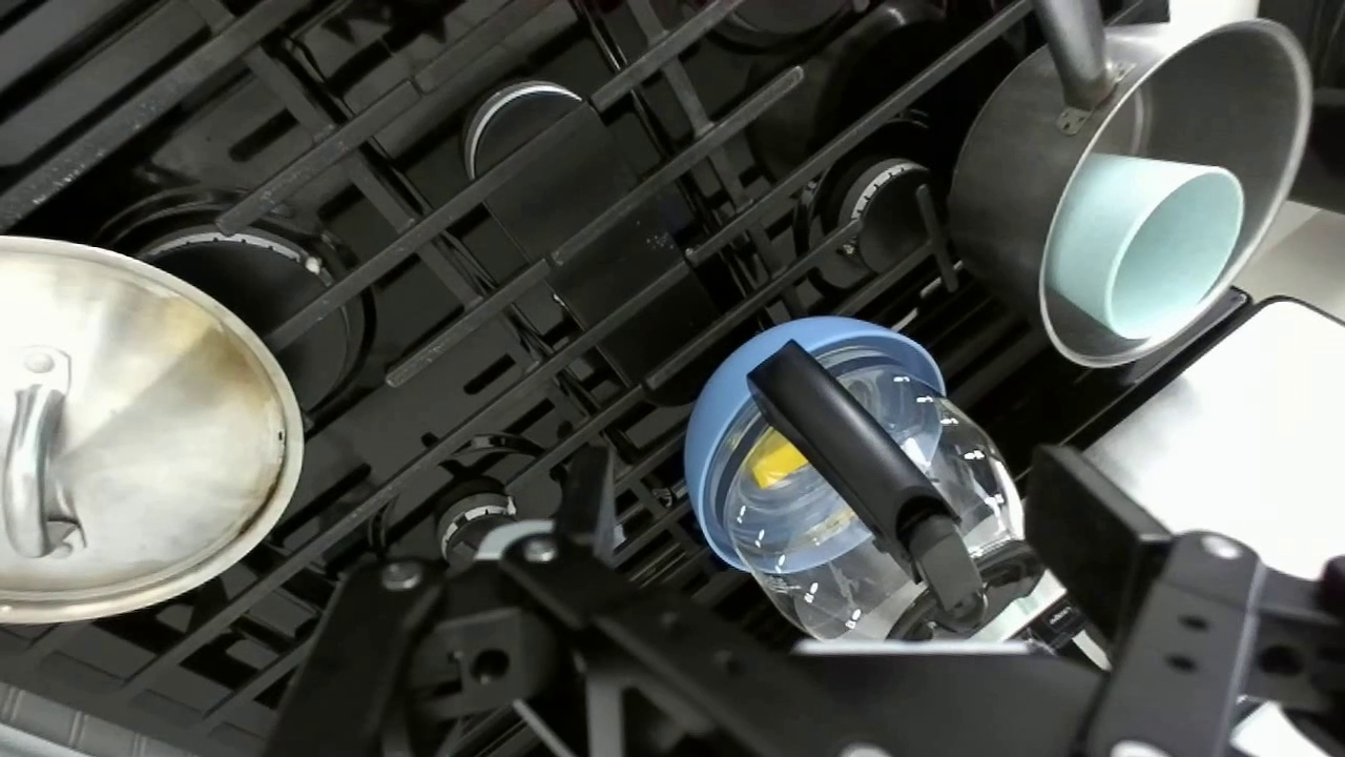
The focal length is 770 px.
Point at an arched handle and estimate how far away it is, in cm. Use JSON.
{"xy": [44, 532], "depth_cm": 30.1}
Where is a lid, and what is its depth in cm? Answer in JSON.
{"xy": [151, 427], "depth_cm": 34.1}
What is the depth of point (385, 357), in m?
0.423
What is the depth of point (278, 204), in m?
0.342
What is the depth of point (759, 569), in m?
0.425
